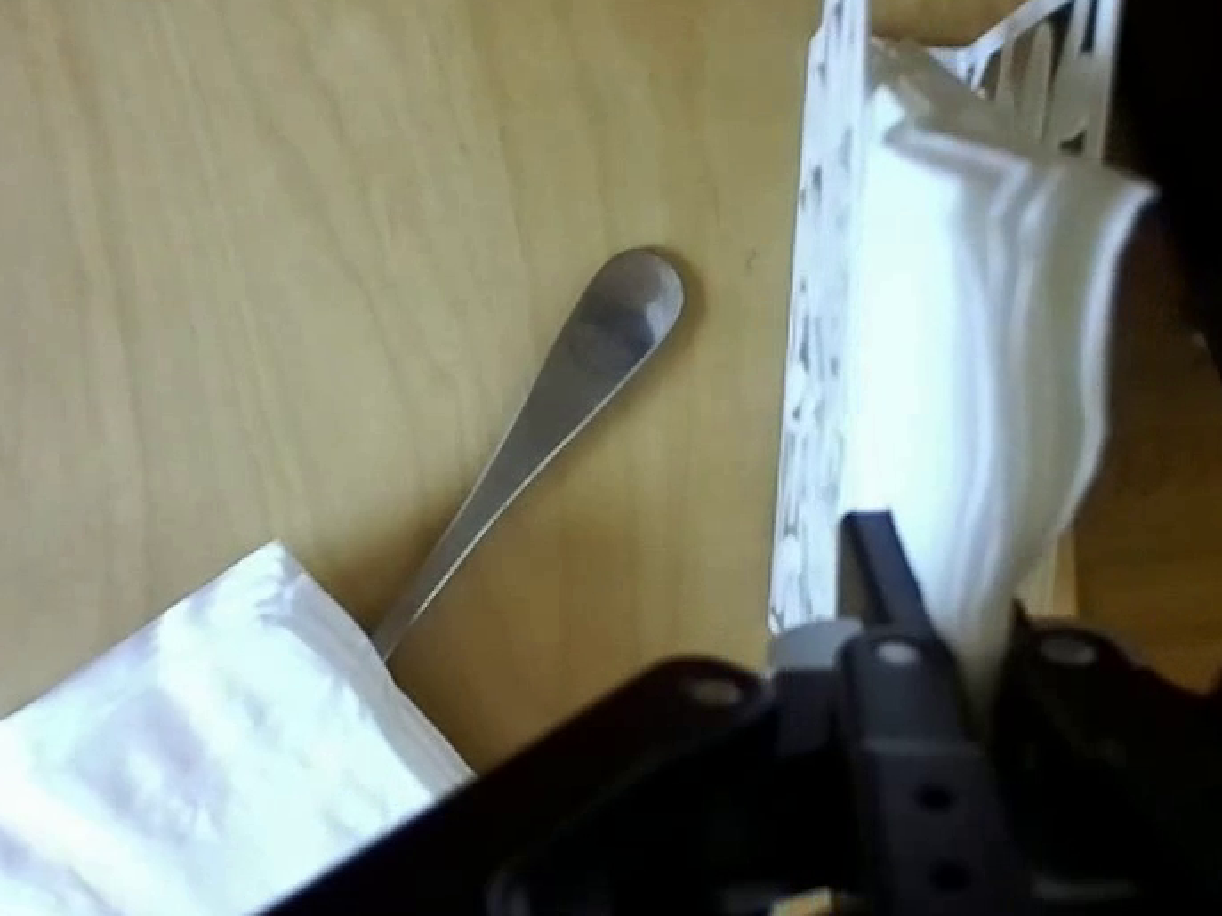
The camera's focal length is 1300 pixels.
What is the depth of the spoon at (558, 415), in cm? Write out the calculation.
Real size ≈ 10.8 cm
Edge pixels: (444, 586), (663, 258)
Size in pixels = sqrt((663 - 444)^2 + (586 - 258)^2) = 394 px
Depth = focal length * real size / size in pixels = 1300 * 10.8 / 394 = 35.6 cm
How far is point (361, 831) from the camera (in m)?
0.346
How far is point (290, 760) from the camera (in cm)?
33.8
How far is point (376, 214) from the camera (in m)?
0.341
